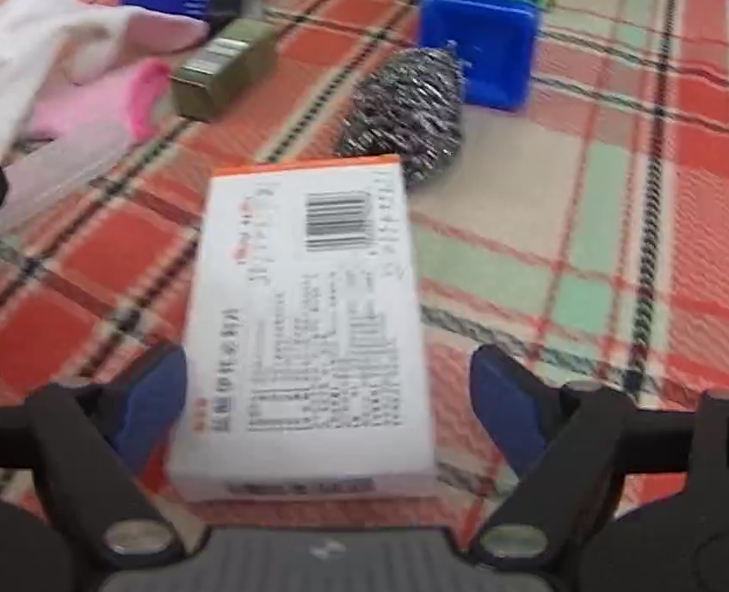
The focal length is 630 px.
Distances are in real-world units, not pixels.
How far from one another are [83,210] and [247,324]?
4.16 inches

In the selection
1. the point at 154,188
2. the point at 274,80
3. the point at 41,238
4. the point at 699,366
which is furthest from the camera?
the point at 274,80

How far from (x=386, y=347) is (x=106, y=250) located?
4.59 inches

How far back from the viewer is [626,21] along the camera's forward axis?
34.9cm

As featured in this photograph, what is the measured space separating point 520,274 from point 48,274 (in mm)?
170

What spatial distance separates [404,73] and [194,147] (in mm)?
96

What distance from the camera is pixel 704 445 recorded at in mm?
77

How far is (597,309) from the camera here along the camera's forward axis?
21.1cm

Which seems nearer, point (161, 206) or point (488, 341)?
point (488, 341)

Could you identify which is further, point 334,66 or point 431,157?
point 334,66

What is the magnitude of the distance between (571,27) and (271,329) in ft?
0.916

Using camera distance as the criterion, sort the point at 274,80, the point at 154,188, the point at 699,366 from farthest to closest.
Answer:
1. the point at 274,80
2. the point at 154,188
3. the point at 699,366

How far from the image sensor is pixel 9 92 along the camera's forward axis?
0.251 m

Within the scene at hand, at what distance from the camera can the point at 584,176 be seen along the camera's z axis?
10.12 inches

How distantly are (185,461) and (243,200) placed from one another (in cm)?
9.5

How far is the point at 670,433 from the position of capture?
0.086 metres

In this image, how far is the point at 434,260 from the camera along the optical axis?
22.6 centimetres

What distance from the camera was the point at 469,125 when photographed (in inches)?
11.00

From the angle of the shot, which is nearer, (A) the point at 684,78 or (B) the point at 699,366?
(B) the point at 699,366

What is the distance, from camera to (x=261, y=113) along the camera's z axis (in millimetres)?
281

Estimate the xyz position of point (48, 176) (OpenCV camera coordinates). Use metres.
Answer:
(-0.133, -0.047, 0.244)

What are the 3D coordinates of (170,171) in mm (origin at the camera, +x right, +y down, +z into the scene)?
(-80, -50, 254)

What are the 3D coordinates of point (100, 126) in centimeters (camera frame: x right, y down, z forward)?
(-11.6, -7.2, 25.7)
